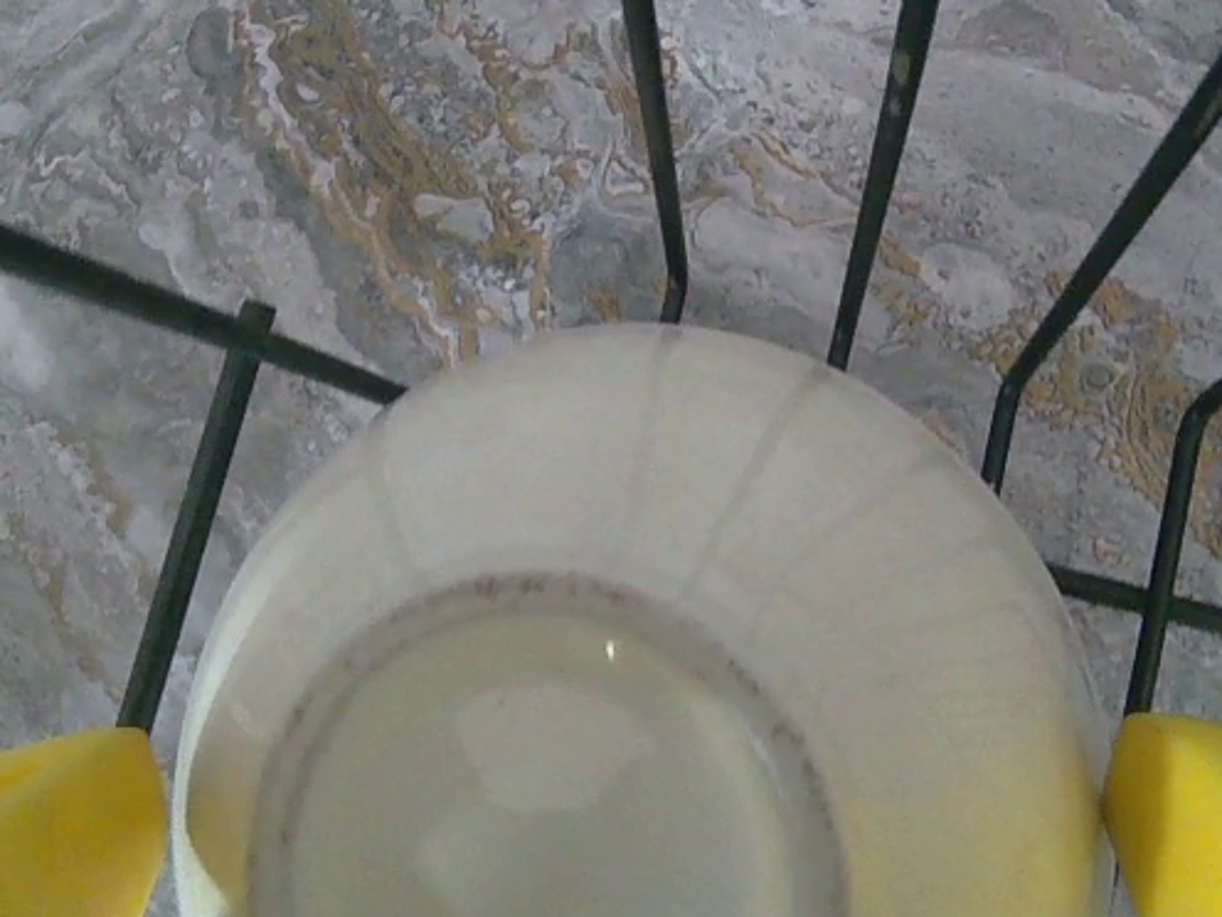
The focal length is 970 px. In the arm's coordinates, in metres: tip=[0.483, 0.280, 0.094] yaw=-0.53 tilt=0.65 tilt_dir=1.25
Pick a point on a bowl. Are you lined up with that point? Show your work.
Bowl: at (646, 674)
Where the gripper would land if it went straight down: (635, 769)
Gap right in the image ≈ 0.004 m
Gap up in the image ≈ 0.011 m
Image right, in the arm's axes = (cos(yaw), sin(yaw)) = (cos(-0.53), sin(-0.53)) = (0.863, -0.506)
Image up, in the arm's axes = (-sin(yaw), cos(yaw)) = (0.506, 0.863)
Move = gap right × image right + gap up × image up = 0.004 × (0.863, -0.506) + 0.011 × (0.506, 0.863) = (0.009, 0.007) m
Target = tip + move = (0.483, 0.280) + (0.009, 0.007) = (0.492, 0.287) m
Distance to move = √(0.009² + 0.007²) = 0.011 m
Lined up (within 0.02 m)? 0.011 < 0.02, so yes
